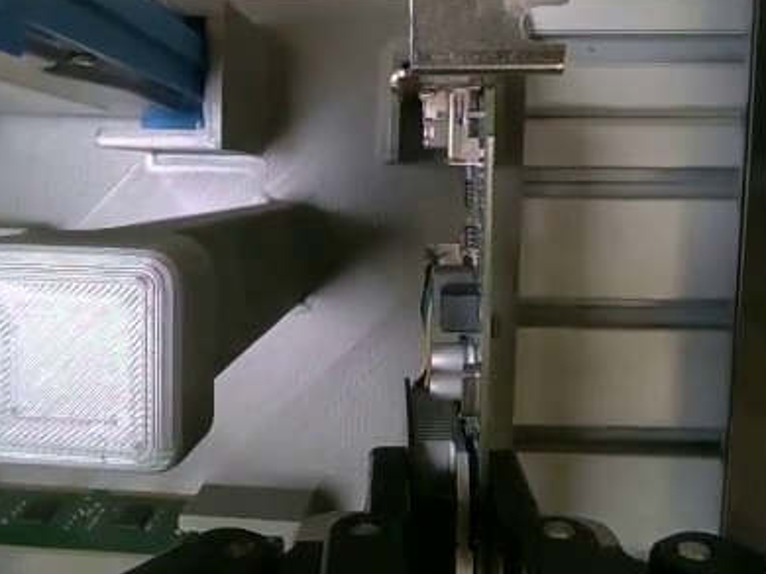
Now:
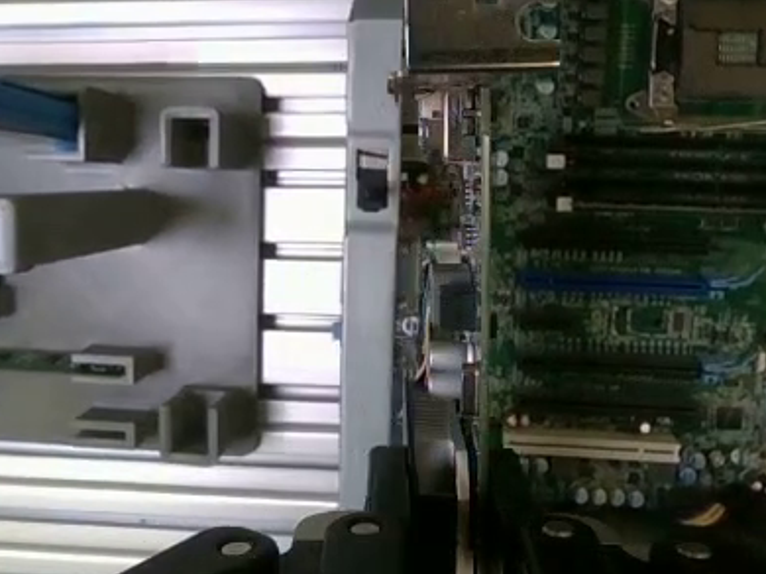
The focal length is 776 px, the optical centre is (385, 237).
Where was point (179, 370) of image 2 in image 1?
hidden
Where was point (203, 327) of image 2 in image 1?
hidden
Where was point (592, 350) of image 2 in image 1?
out of view
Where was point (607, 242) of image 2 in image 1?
out of view
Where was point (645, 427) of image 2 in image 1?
out of view
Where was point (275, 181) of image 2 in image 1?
[548, 187]
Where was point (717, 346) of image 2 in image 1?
out of view
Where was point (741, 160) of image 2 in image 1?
out of view
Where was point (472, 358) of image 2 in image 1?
moved
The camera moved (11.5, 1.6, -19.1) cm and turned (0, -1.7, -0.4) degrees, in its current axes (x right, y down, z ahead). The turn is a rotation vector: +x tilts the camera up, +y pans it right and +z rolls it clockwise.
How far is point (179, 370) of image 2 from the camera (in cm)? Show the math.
In image 1: hidden, so can't triangulate
Depth by eye ≈ 42.4 cm
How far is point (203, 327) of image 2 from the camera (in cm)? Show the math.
In image 1: hidden, so can't triangulate
Depth by eye ≈ 42.2 cm
